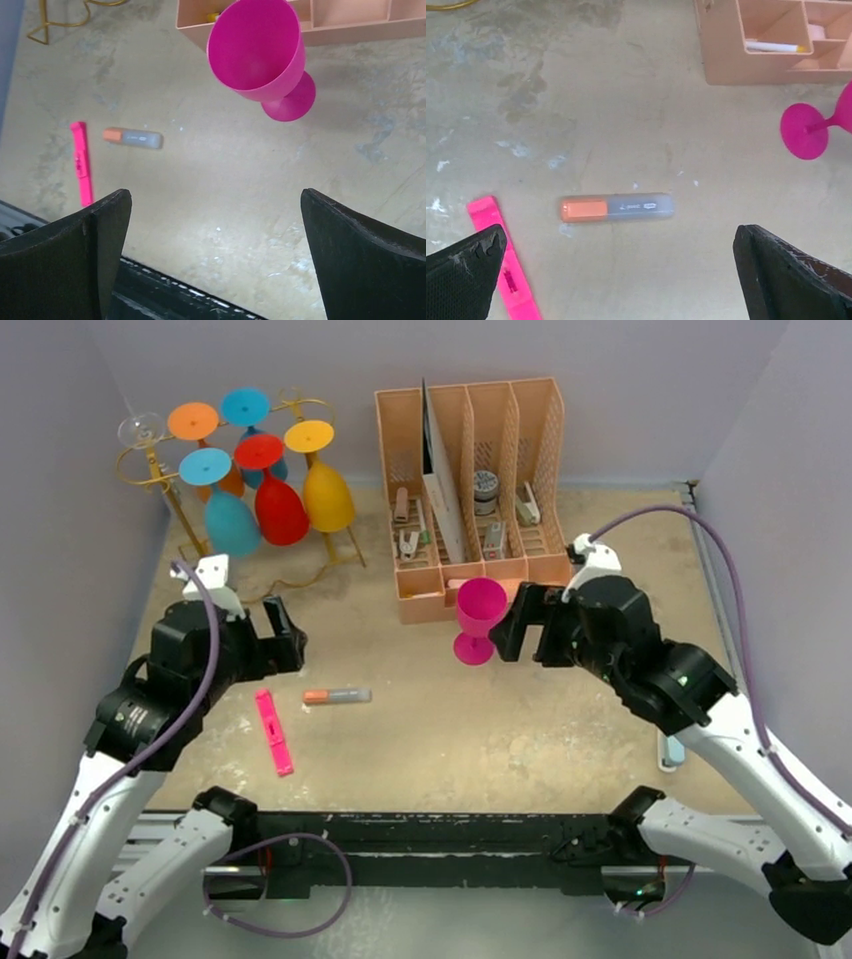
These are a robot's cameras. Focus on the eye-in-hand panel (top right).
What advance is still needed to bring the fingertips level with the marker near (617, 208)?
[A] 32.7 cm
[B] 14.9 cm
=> [B] 14.9 cm
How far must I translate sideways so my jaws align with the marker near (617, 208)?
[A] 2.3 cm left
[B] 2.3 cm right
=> [A] 2.3 cm left
